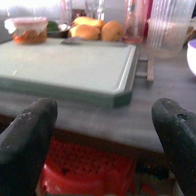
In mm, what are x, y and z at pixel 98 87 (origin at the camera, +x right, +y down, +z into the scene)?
(1, -16, 246)

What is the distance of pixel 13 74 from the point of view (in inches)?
11.15

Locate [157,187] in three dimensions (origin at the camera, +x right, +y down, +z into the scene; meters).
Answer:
(0.307, 0.467, 0.868)

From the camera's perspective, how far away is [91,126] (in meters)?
0.212

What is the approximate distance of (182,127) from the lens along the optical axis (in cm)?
6.9

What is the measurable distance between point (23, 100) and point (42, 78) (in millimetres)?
45

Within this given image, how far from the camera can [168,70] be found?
0.357 m

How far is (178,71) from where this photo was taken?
34.6 cm

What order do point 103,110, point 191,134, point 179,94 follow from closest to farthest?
point 191,134, point 103,110, point 179,94

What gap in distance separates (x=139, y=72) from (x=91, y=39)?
0.794 feet

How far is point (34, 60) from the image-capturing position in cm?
34.3

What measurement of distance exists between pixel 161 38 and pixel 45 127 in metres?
0.409

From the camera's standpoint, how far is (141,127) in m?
0.206

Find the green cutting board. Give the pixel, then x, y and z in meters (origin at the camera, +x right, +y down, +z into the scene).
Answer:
(52, 68), at (-0.085, -0.056, 0.309)

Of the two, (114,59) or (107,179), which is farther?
(107,179)

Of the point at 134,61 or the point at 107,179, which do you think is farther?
the point at 107,179

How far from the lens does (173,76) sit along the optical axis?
12.92 inches

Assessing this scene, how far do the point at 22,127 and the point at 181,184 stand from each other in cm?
7.0
